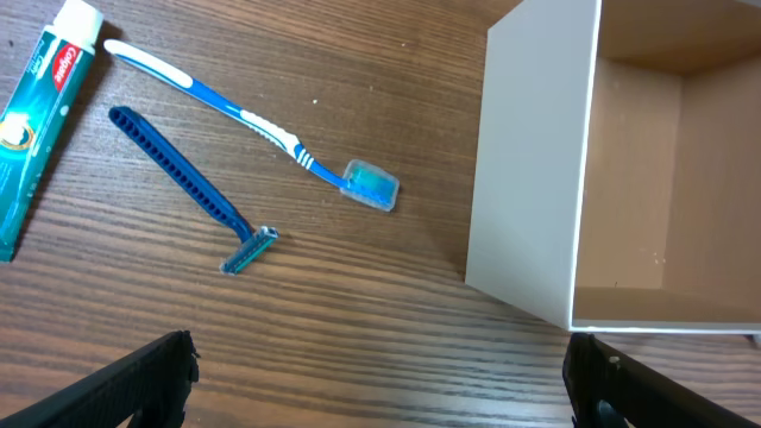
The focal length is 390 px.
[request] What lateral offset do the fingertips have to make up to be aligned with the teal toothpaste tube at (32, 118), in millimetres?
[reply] Roughly 178 mm left.
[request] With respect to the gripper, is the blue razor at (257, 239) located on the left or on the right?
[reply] From what I can see, left.
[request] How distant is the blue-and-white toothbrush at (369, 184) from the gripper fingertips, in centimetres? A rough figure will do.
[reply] My estimate: 16 cm.
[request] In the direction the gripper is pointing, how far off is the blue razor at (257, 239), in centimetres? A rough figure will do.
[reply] 12 cm in the pointing direction.
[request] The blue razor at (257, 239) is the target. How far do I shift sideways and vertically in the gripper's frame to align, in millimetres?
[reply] You'd move 70 mm left and 37 mm down.
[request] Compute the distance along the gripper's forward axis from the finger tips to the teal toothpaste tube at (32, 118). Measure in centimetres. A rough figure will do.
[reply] Something like 13 cm.
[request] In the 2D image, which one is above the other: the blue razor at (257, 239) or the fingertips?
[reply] The blue razor at (257, 239) appears above the fingertips in the 2D image.
